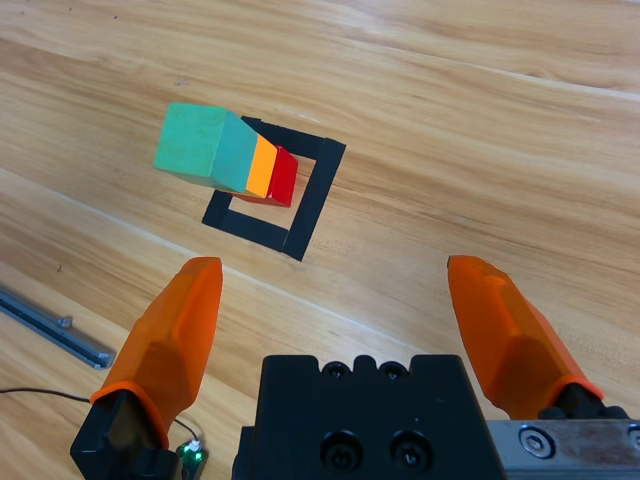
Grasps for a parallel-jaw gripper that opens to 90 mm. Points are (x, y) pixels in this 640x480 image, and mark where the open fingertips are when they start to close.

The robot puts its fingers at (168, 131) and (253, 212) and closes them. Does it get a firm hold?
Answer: Yes

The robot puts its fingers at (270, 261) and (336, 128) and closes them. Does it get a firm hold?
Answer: No

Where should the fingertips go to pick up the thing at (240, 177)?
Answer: [[214, 202], [238, 110]]

